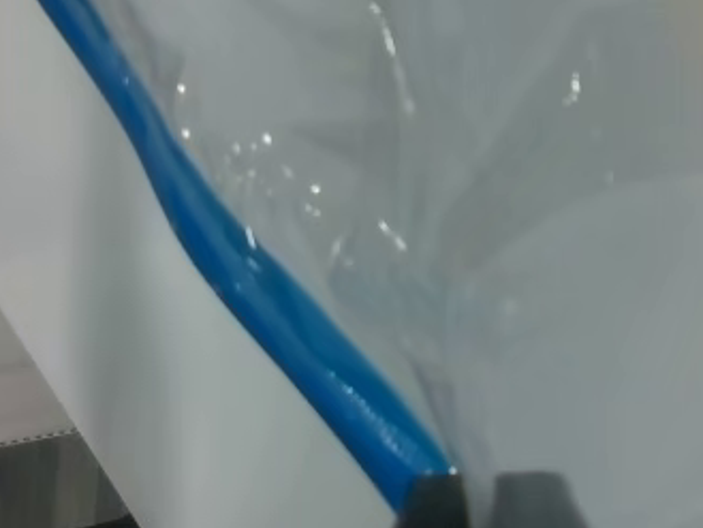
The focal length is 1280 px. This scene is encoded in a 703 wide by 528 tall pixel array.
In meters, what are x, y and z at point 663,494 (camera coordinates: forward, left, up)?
(0.295, -0.072, -0.053)

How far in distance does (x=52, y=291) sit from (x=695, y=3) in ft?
1.380

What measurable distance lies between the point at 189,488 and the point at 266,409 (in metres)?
0.081

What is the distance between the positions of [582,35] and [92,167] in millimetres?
313

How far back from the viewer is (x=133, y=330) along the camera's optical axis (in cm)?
54.9

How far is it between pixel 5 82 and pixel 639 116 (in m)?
0.440

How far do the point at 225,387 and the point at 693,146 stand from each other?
242mm

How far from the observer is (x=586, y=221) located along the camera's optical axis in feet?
1.008

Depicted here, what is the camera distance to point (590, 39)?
305mm

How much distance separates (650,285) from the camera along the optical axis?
29.5cm

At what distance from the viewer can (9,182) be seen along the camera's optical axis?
2.210ft

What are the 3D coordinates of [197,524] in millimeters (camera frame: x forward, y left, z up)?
(514, 60, -102)

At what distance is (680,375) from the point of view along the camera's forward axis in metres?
0.289

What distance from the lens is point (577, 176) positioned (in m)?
0.309

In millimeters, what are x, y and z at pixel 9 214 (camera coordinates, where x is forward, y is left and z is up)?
(679, 175, 25)

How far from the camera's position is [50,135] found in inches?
24.13

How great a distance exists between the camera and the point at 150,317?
20.95 inches
